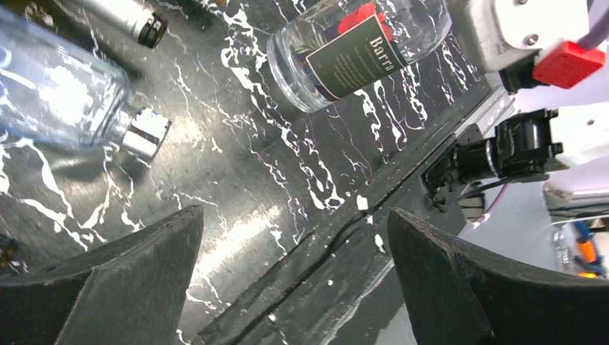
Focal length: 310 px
Q: open gripper how much for the dark green label? Reply in plain English.
A: It measures about 7.2 centimetres.
Q: how far the silver-capped bottle at (66, 91) from the dark green label at (358, 57)
Reply in plain English.
A: Roughly 21.6 centimetres.
